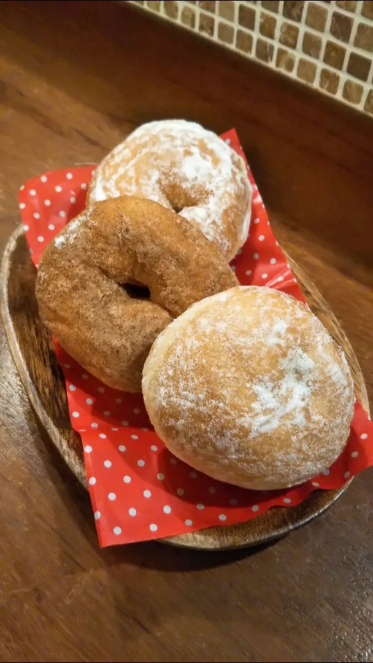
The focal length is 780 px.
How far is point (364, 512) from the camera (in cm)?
36.5
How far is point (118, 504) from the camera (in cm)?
33.8
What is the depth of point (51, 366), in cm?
38.2
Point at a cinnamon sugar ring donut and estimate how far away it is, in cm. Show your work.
Position in the image: (116, 265)
Endpoints: (62, 345), (189, 223)
Span in pixels = sqrt((189 - 62)^2 + (345 - 223)^2) = 176 px
Actual span: about 8.2 cm
Depth = focal length * actual span / span in pixels = 780 * 8.2 / 176 = 36.3 cm
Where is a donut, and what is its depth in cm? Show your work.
Position in the image: (249, 390)
Endpoints: (158, 336), (345, 444)
Span in pixels = sqrt((345 - 158)^2 + (444 - 336)^2) = 216 px
Actual span: about 9.1 cm
Depth = focal length * actual span / span in pixels = 780 * 9.1 / 216 = 32.9 cm
